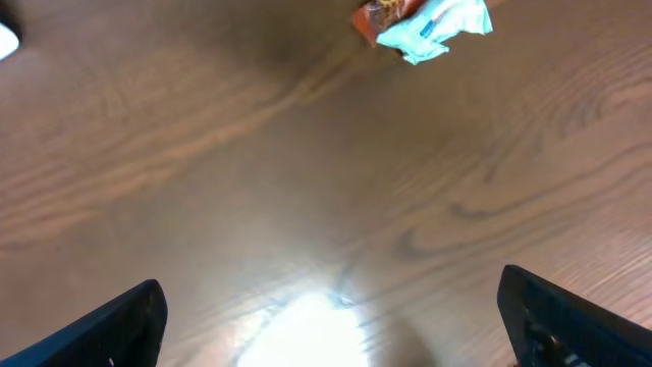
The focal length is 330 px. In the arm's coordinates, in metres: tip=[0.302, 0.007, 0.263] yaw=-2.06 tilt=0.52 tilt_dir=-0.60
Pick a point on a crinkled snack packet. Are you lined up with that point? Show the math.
Crinkled snack packet: pixel (423, 23)
Where the gripper would land: (307, 234)
Offset right in the picture ≈ 0.116 m
Offset up in the picture ≈ 0.220 m
Picture right, in the arm's axes = (cos(yaw), sin(yaw)) = (cos(-2.06), sin(-2.06)) = (-0.470, -0.883)
Picture up, in the arm's axes = (-sin(yaw), cos(yaw)) = (0.883, -0.470)
Move = offset right * picture right + offset up * picture up = 0.116 * (-0.470, -0.883) + 0.220 * (0.883, -0.470) = (0.140, -0.206) m
New position = tip + move = (0.302, 0.007) + (0.140, -0.206) = (0.442, -0.199) m
Length of the move = sqrt(0.140^2 + (-0.206)^2) = 0.249 m
Lined up (within 0.02 m)? 0.249 >= 0.02, so no
